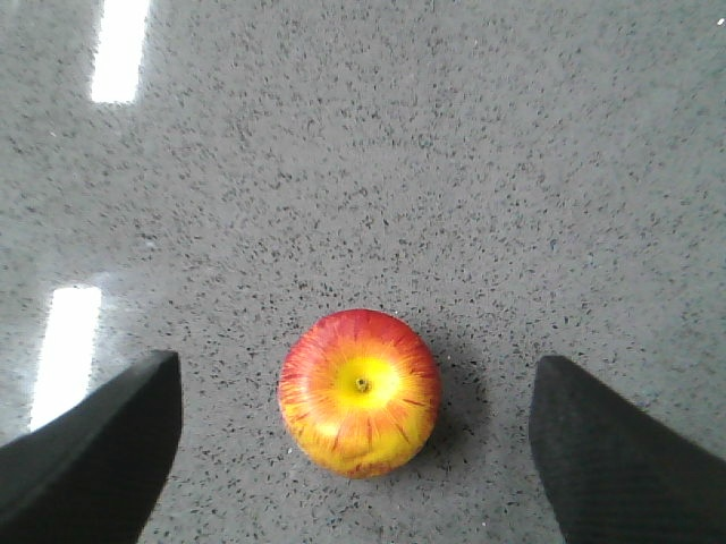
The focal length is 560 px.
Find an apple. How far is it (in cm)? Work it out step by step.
Location: (359, 391)
Edges: (303, 450), (418, 335)
Size in the image = √((418 - 303)² + (450 - 335)²) = 163 px
Actual size ≈ 6.8 cm
Depth = focal length · actual size / size in the image = 560 · 6.8 / 163 = 23.4 cm
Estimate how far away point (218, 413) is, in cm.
29.2
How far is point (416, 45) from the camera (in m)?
0.374
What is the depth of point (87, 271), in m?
0.321
